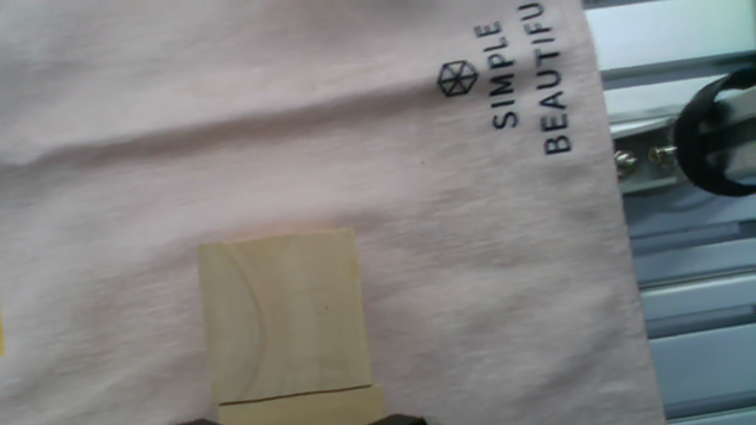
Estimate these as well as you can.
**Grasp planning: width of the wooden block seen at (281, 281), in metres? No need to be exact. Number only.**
0.06

